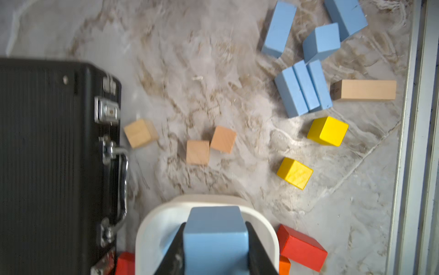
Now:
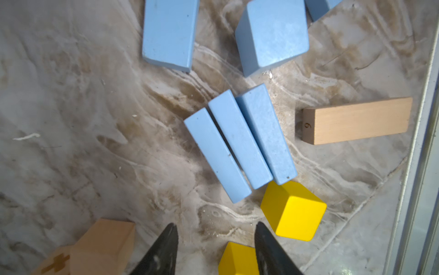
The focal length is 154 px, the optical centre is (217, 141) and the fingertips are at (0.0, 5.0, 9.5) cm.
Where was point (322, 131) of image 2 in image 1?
[346, 91]
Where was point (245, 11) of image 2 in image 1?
[313, 30]
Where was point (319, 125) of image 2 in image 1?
[344, 88]
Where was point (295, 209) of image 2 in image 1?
[331, 124]
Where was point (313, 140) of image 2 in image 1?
[340, 96]
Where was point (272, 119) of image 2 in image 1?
[322, 76]
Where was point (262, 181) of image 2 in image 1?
[314, 105]
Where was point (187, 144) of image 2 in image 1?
[271, 92]
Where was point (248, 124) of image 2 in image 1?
[310, 77]
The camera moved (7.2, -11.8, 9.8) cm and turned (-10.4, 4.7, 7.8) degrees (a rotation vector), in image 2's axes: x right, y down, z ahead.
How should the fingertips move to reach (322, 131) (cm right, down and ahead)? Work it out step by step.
Match in image 1: (346, 91)
Lens distortion: small, but non-square pixels can throw off triangulation
Estimated depth ~ 11.1 cm
Right of the camera = (x - centre x) * depth / focal length = (322 - 217) * 11.1 / 154 = 7.6 cm
Down from the camera = (y - centre y) * depth / focal length = (131 - 141) * 11.1 / 154 = -0.7 cm
From the fingertips = (right, down, depth) - fingertips = (7.6, -0.7, 11.1) - (0.0, 5.0, 9.5) = (7.6, -5.7, 1.6) cm
Between the fingers? no
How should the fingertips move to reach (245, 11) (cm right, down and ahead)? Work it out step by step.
Match in image 1: (313, 30)
Lens distortion: small
With the camera's turn undone = (313, 30) rotated by (10.4, -4.7, -7.8) degrees = (291, -26)
Shift in x = 291 - 245 = 46 px
Pixels from centre = 291 - 217 = 74 px
Depth = (focal length * move right - pixels from centre * move ahead) / shift = (154 * 7.2 - 74 * 9.8) / 46 = (1108.8 - 725.2) / 46 = 383.6 / 46 = 8.3 cm
Right of the camera ~ 1.6 cm
Down from the camera ~ -6.5 cm
From the fingertips = (right, down, depth) - fingertips = (1.6, -6.5, 8.3) - (0.0, 5.0, 9.5) = (1.6, -11.5, -1.2) cm
Between the fingers? no
